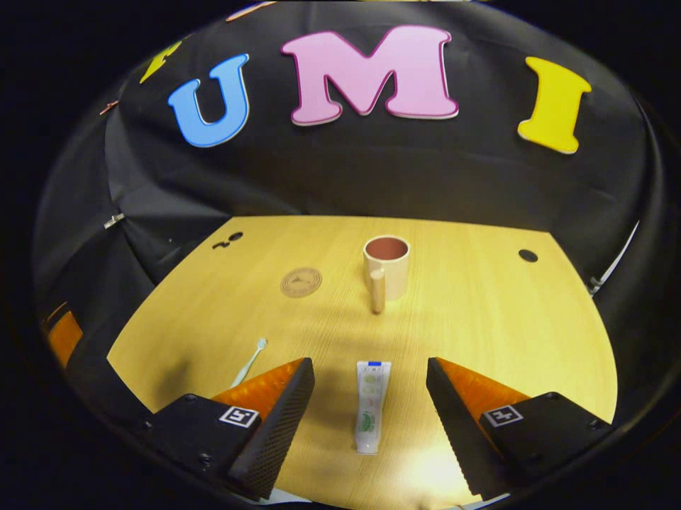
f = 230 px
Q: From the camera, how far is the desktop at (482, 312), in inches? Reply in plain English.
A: I'd say 13 inches.
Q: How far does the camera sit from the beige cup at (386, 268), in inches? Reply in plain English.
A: Somewhere near 14 inches.
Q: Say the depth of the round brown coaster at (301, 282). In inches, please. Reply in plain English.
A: The camera is 18 inches from the round brown coaster at (301, 282).
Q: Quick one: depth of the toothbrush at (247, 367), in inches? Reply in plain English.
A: It's roughly 12 inches from the lens.
